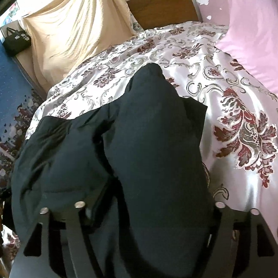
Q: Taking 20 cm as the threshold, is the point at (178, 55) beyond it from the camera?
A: yes
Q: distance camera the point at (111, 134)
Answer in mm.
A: about 140 mm
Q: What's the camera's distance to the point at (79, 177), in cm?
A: about 12.4 cm
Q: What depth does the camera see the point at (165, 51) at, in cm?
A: about 52.2 cm
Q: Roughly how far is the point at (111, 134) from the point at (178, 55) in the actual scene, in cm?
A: about 51.7 cm
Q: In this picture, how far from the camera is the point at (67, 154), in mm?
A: about 146 mm
